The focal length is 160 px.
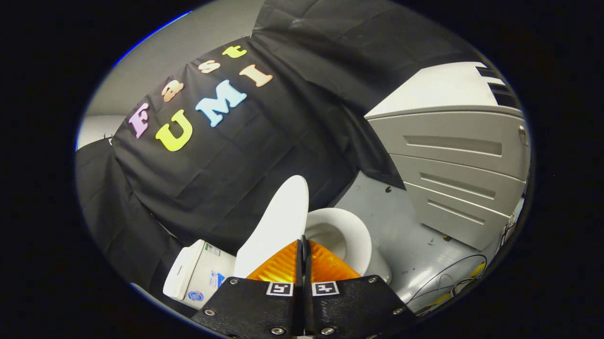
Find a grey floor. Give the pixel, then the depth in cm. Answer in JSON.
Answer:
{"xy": [412, 240], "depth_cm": 47.6}

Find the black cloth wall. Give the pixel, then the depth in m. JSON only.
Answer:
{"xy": [244, 155], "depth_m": 1.069}

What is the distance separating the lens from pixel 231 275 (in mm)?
348

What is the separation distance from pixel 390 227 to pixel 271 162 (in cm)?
89.0

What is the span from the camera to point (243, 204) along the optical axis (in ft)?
3.46

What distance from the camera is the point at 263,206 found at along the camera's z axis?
3.566 feet

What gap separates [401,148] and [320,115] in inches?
37.62

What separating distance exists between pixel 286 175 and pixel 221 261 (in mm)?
817

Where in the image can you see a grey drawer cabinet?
[455,160]

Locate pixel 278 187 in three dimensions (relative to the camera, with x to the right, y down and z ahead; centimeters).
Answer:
(-17.3, 14.5, 111.3)

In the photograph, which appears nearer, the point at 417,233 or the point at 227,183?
the point at 417,233

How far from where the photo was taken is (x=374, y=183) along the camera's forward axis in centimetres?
97.7

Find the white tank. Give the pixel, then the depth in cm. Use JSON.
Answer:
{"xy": [199, 271], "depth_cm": 27.3}

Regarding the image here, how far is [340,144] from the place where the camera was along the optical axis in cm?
121.9

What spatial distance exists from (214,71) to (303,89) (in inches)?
35.23

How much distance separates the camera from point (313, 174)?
1174 millimetres

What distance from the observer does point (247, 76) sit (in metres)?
1.07

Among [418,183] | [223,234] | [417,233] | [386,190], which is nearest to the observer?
[418,183]

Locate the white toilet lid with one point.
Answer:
(278, 226)

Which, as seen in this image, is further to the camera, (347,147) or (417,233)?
(347,147)

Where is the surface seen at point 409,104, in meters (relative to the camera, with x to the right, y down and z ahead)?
(0.185, -0.133, 0.203)

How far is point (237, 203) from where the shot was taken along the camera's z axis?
1044 millimetres
